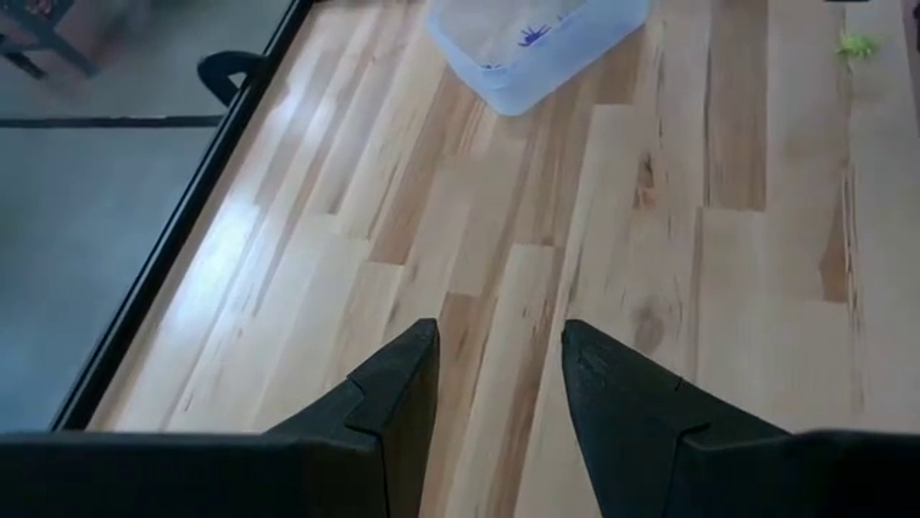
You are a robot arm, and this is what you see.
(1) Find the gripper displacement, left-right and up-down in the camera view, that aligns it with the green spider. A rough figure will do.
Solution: About 295 mm to the right and 92 mm up.
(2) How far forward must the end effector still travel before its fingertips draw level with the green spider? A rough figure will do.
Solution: Something like 299 mm.
